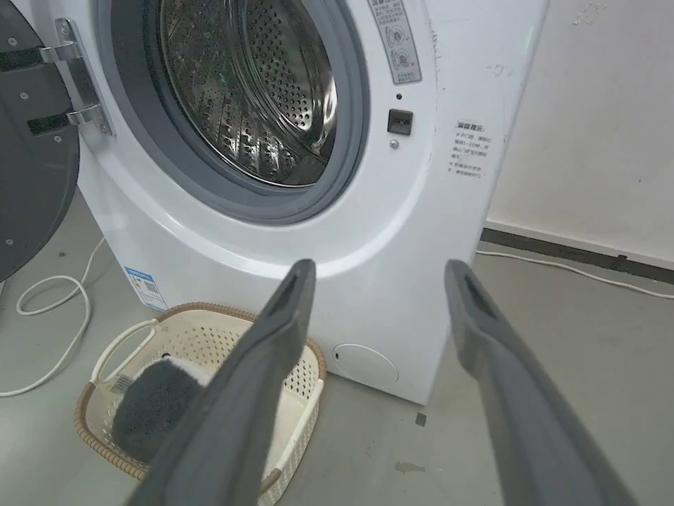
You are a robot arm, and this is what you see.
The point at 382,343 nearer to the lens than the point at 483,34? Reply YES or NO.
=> NO
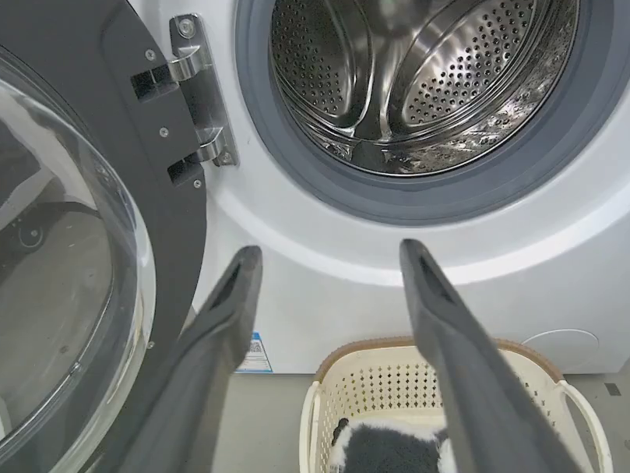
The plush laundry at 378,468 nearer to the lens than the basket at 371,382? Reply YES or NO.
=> YES
